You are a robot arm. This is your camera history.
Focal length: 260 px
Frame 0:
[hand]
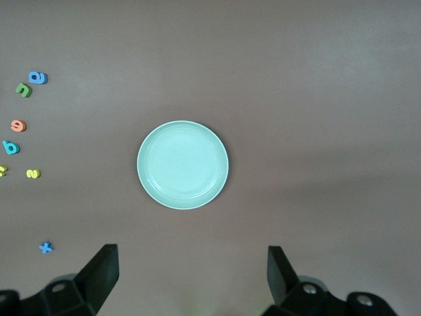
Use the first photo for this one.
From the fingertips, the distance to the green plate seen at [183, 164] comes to 41.7 cm.
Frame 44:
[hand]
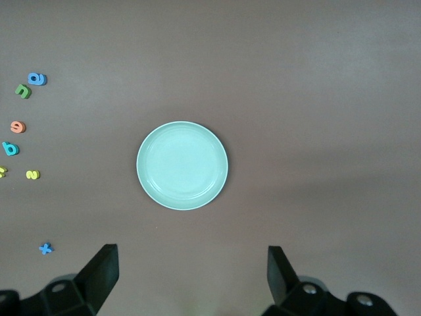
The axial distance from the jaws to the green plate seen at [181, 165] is 41.4 cm.
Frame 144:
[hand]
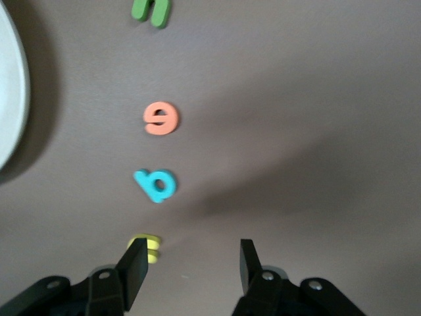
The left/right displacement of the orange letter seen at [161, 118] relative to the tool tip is 2.8 cm to the left.
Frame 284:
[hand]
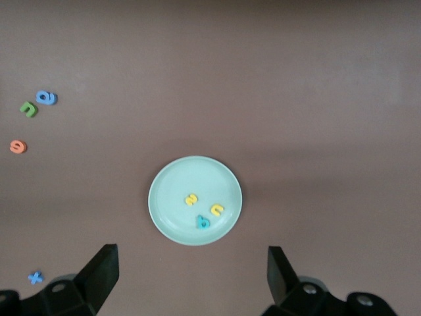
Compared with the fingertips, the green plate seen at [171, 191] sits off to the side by 7.3 cm to the left.
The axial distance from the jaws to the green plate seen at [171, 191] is 38.5 cm.
